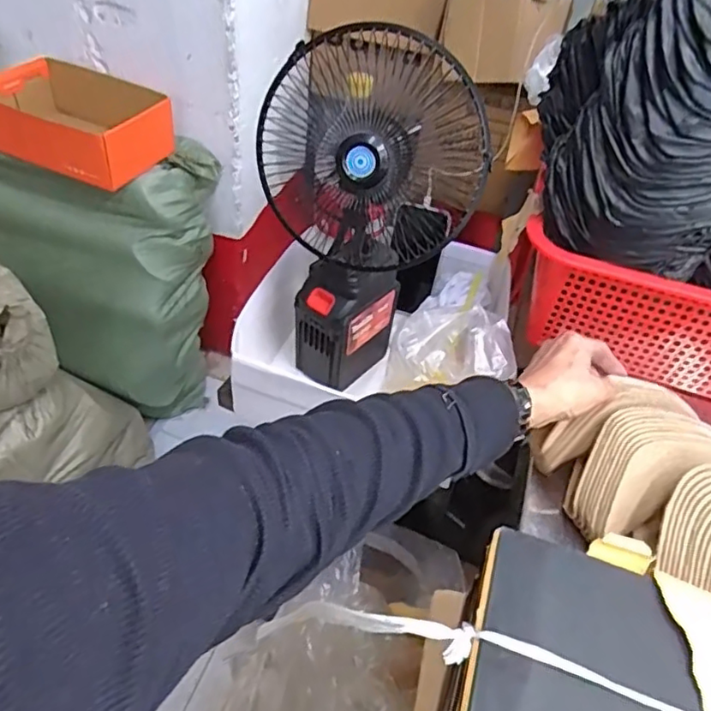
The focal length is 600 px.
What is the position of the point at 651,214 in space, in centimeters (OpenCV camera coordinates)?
(25.6, -12.2, 51.8)

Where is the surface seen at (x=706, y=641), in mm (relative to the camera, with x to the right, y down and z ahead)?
(213, 173, 363)

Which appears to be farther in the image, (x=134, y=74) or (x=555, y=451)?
(x=134, y=74)

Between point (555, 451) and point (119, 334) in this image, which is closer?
point (555, 451)

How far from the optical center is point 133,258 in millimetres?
1181

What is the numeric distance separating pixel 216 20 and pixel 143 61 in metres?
0.194

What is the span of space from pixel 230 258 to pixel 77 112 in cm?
42.6

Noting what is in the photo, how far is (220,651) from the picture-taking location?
1.098 metres

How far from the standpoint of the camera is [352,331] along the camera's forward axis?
681 millimetres

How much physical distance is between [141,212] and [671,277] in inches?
37.61

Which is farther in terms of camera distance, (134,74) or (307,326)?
(134,74)

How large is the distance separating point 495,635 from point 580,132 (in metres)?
0.417

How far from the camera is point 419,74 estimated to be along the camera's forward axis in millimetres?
533

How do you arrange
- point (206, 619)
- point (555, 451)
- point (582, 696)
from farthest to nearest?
1. point (555, 451)
2. point (582, 696)
3. point (206, 619)

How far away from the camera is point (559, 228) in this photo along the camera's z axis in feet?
1.914

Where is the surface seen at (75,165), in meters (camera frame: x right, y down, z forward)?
(-0.501, -0.340, 1.073)

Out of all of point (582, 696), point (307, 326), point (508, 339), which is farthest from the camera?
point (307, 326)

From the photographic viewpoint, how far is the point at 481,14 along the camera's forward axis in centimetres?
119.1

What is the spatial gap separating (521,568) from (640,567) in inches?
3.35

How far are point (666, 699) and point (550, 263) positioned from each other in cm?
38.9

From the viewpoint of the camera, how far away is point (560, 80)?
613 millimetres

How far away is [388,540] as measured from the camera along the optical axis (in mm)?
757

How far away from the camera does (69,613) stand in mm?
177
